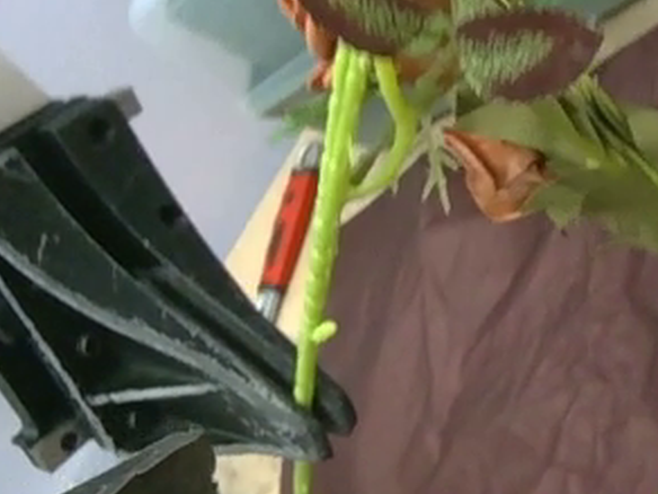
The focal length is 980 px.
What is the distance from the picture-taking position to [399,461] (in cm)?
61.6

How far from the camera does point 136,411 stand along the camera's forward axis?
312 mm

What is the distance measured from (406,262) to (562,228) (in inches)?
5.69

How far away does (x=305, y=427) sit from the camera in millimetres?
273

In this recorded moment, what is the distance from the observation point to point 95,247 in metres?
0.29

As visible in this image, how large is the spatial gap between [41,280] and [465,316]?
36.9cm

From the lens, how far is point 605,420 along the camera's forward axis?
0.49 metres

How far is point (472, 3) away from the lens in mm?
164

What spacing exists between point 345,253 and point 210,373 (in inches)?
18.77

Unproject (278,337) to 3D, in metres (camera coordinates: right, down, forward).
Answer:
(-0.013, 0.025, 0.286)

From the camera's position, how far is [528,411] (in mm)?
541

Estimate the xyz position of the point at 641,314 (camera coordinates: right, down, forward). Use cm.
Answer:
(16.3, 3.6, 49.6)

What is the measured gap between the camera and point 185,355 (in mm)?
282

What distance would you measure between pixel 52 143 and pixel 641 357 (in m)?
0.32

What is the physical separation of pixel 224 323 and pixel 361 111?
9.7cm

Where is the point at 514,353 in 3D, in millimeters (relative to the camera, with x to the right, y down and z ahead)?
(109, 62, 564)

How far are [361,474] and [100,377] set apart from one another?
364 millimetres

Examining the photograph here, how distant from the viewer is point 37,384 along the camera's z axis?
316 mm
